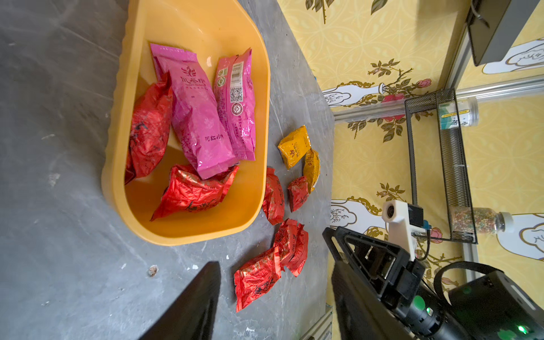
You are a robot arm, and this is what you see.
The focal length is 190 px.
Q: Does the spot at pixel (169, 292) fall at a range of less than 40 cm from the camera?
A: Yes
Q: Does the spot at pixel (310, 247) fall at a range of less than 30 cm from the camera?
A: No
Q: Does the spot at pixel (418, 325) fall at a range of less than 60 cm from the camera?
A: Yes
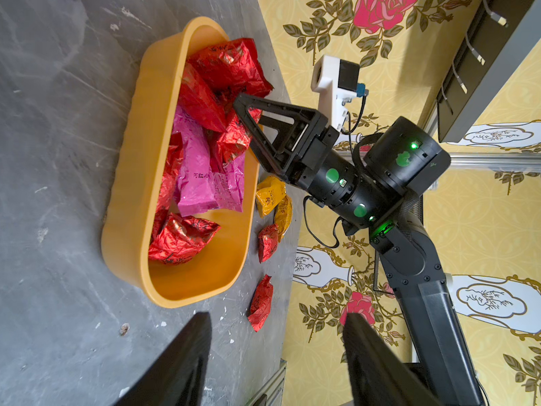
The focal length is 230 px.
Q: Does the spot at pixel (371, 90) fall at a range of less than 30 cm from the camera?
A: No
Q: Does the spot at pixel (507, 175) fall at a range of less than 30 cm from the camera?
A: No
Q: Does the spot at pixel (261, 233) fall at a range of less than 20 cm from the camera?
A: No
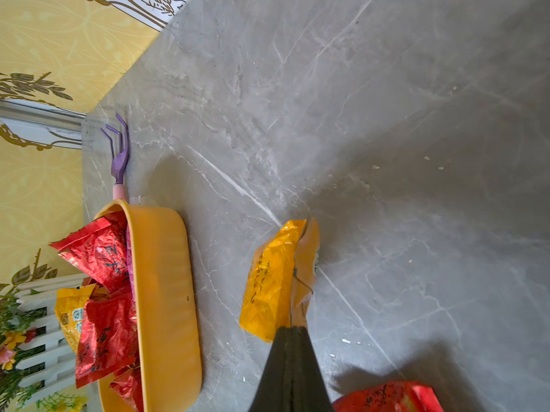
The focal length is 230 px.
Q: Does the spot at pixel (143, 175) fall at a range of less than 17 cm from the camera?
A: No
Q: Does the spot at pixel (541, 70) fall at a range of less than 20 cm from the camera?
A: Yes
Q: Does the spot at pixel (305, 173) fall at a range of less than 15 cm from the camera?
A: No
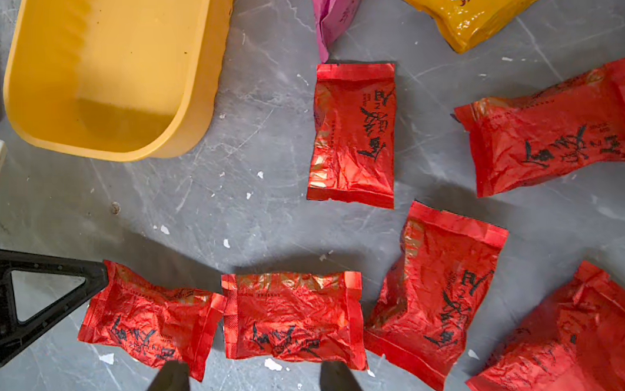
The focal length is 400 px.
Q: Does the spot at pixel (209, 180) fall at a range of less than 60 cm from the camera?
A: Yes
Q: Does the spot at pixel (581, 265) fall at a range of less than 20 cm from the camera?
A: No
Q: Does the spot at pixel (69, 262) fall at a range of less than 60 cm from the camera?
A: Yes
